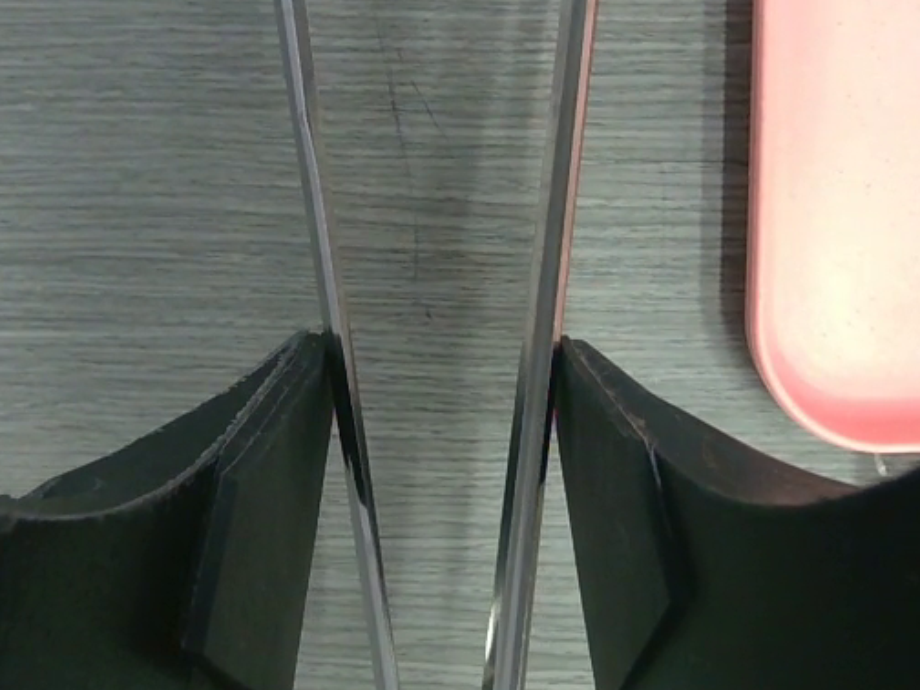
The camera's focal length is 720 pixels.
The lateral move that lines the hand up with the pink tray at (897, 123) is 11.2 centimetres right.
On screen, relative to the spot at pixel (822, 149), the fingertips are lower.
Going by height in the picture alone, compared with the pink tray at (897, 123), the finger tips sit lower.
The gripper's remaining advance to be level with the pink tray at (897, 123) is 5.6 centimetres.
